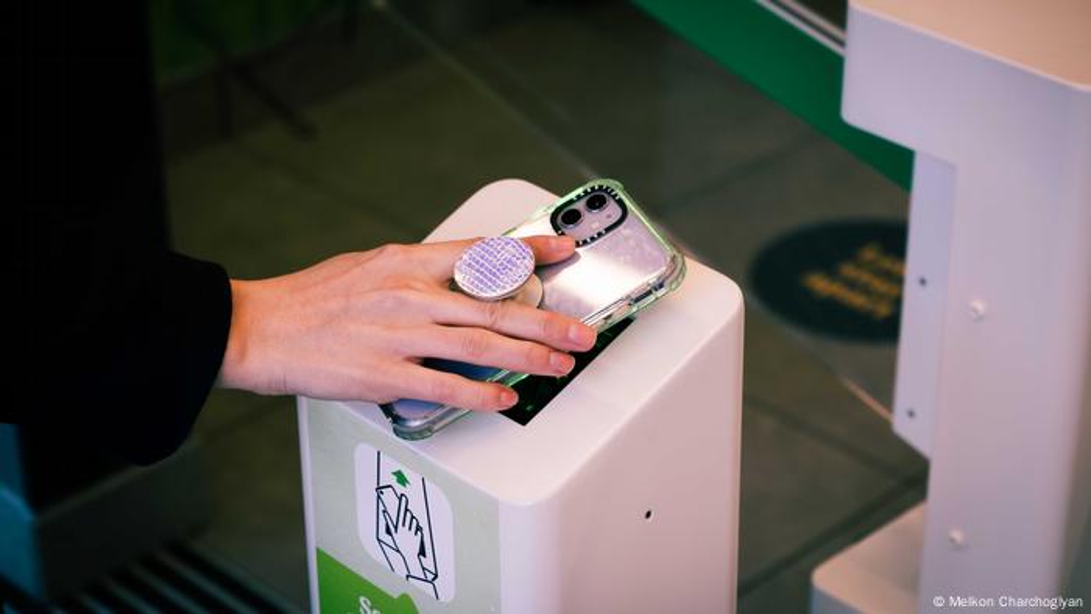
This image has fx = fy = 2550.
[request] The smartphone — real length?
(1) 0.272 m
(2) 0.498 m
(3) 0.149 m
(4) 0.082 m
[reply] 3
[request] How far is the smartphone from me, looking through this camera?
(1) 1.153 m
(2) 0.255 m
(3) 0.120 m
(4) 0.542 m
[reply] 1
